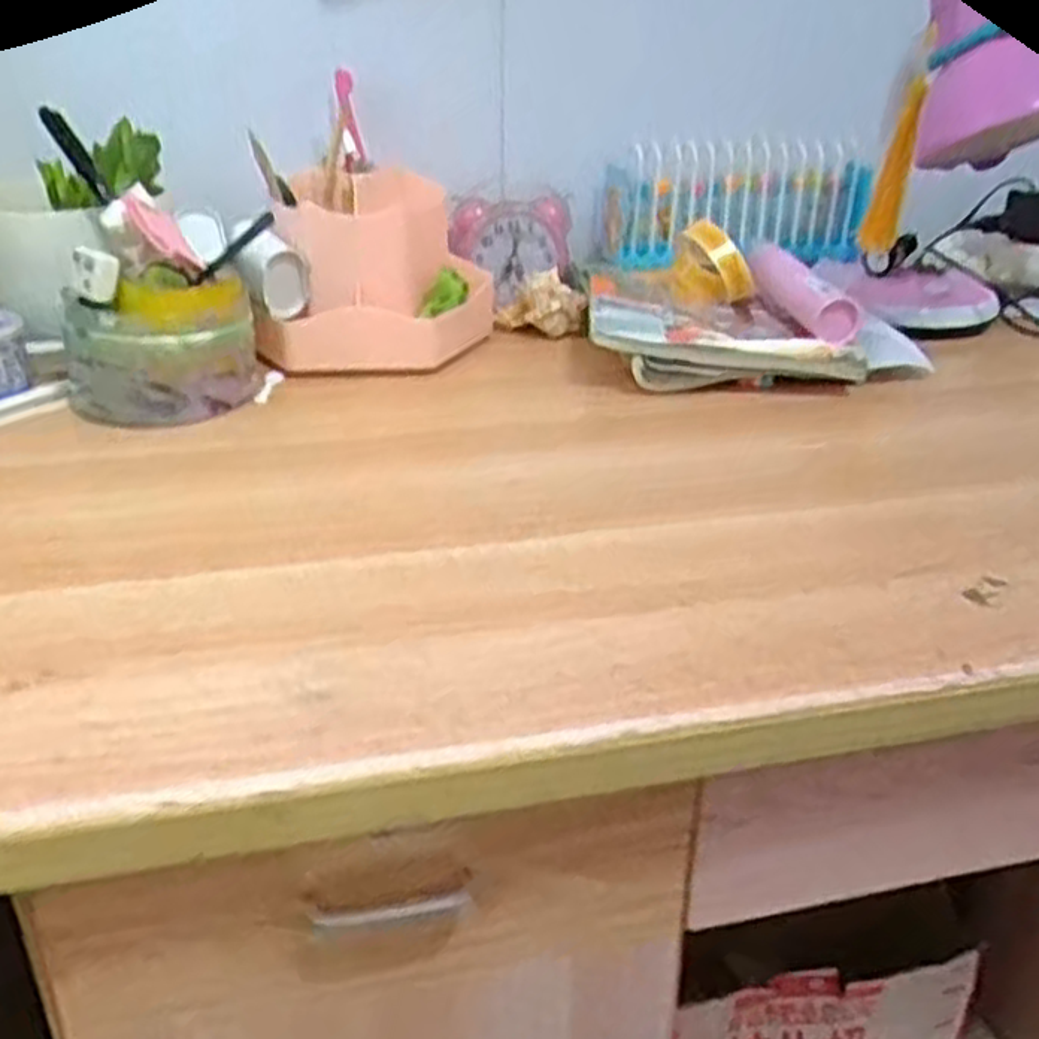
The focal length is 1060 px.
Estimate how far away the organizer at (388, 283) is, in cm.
76.0
